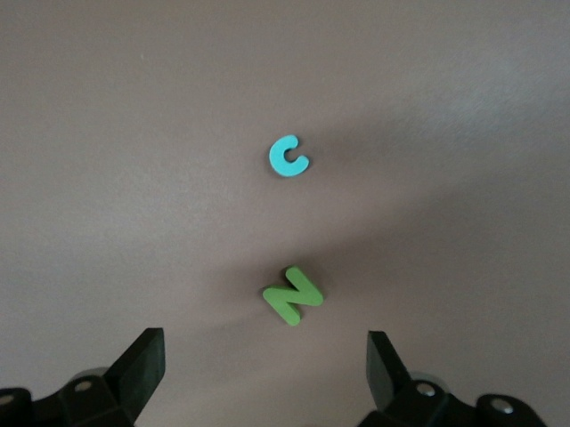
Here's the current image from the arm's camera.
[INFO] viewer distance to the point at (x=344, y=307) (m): 0.235
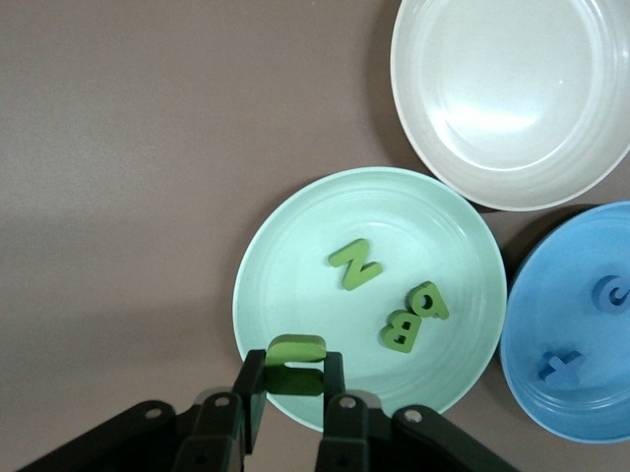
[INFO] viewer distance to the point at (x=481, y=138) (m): 0.283
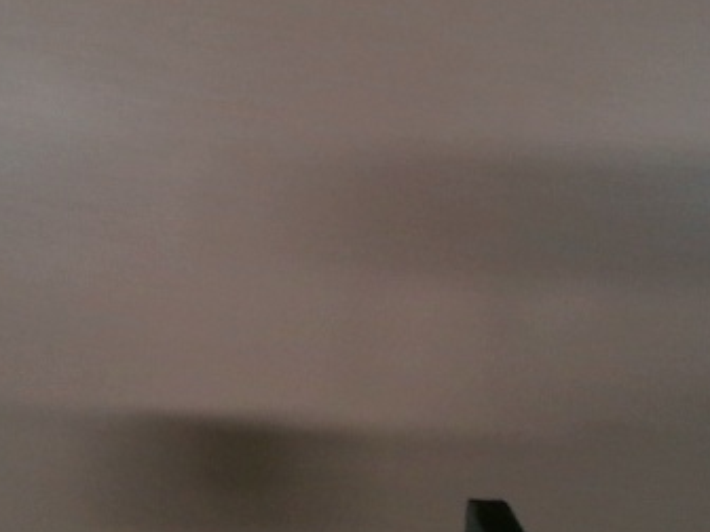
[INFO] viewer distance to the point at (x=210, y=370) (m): 0.208
